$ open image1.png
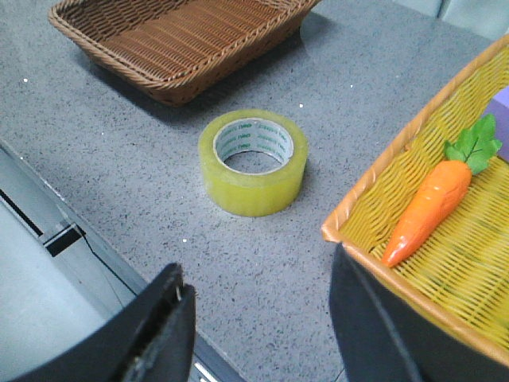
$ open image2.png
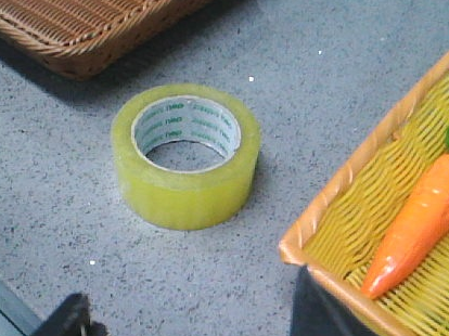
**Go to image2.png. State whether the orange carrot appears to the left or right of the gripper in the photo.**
right

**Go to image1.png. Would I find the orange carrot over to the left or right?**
right

